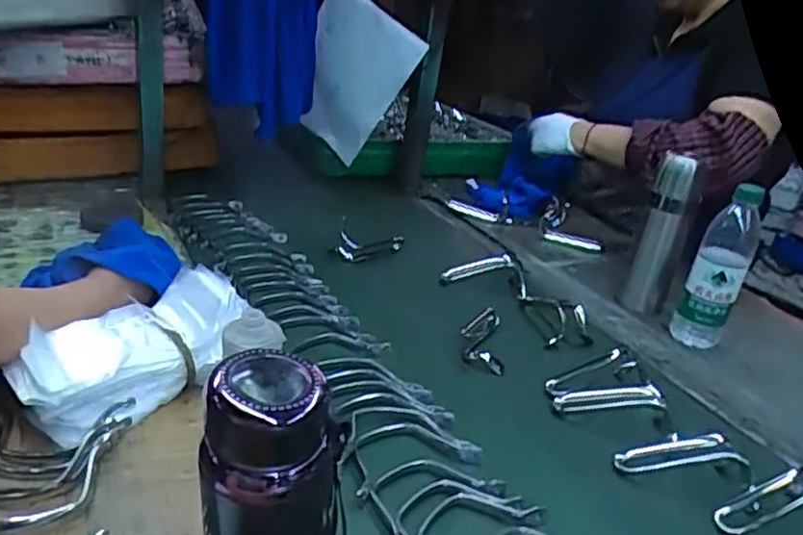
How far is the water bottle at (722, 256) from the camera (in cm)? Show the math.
Opposite edges: (754, 184), (689, 347)
True size ≈ 23.6 cm
Size in the image = √((754 − 689)² + (347 − 184)²) = 175 px
Focal length ≈ 660 px
Depth = focal length × true size / size in the image = 660 × 23.6 / 175 = 89.0 cm
